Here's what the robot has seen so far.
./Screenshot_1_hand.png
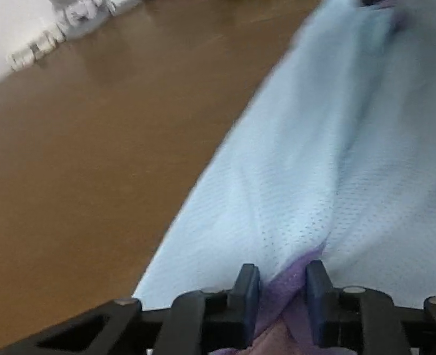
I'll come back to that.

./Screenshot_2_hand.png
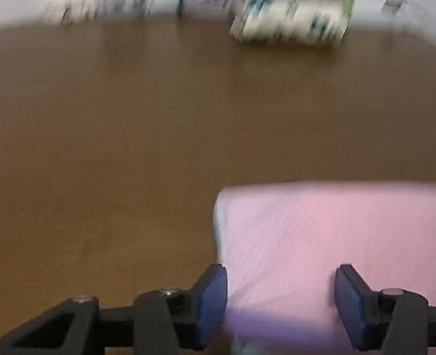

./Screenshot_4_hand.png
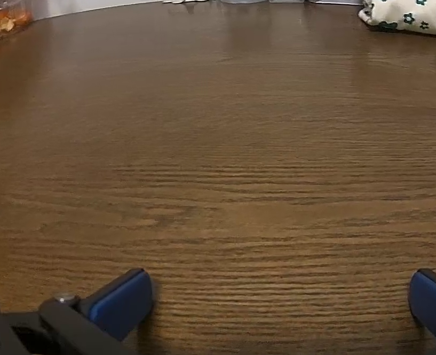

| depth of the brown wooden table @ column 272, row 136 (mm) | 255 |
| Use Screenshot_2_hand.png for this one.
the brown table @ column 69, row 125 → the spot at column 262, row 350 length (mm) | 258 |
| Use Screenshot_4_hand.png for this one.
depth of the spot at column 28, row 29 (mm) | 650 |
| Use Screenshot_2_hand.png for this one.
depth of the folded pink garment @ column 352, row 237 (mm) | 165 |
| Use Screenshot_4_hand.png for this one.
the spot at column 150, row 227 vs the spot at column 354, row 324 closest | spot at column 354, row 324 |
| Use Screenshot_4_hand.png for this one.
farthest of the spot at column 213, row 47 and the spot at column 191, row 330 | spot at column 213, row 47 |
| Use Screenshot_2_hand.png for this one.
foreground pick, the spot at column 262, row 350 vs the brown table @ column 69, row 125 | spot at column 262, row 350 |
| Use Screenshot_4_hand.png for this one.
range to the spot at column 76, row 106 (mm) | 329 |
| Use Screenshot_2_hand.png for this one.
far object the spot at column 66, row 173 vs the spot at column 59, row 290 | spot at column 66, row 173 |
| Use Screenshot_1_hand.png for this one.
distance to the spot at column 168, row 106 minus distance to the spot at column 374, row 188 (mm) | 134 |
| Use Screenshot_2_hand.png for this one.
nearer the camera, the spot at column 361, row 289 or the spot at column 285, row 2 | spot at column 361, row 289 |
